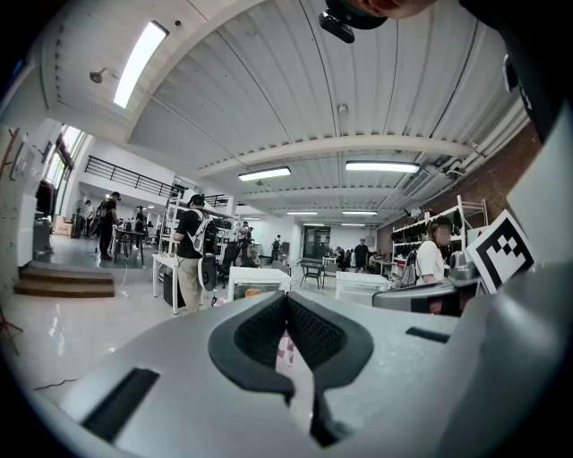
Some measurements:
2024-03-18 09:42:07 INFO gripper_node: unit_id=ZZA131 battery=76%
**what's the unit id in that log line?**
it's ZZA131

**Which sits further from the lens, the spot at x=257, y=284 or point x=173, y=224? Return JSON.**
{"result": "point x=173, y=224"}

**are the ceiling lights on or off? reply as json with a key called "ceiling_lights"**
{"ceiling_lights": "on"}

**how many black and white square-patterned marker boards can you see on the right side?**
just one

**If you measured straight from the spot at x=257, y=284 to point x=339, y=175 with a ruler, what would you get? Measure in m. Return JSON.**
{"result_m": 3.05}

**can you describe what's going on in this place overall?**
it's a big, bright indoor workspace with a shiny floor and a white ribbed ceiling, seen through a wide fisheye lens with a gripper in the foreground. several people are standing around among tables and shelves, and some of them are wearing backpacks. there's a raised area with a railing over on the left.

